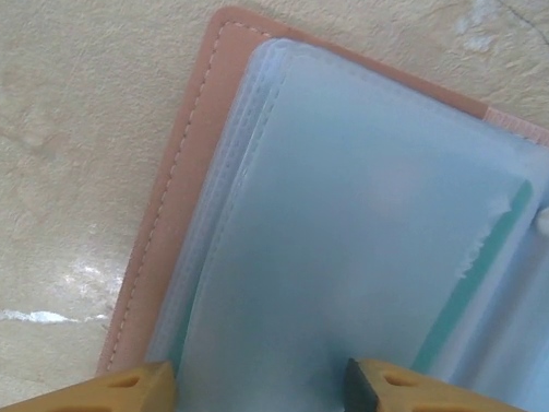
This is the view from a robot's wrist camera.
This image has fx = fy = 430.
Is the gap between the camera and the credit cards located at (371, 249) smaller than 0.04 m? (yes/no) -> No
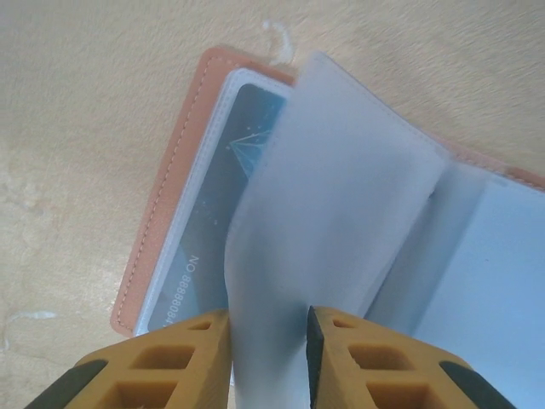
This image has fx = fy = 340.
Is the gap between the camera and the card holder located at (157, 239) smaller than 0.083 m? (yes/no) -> No
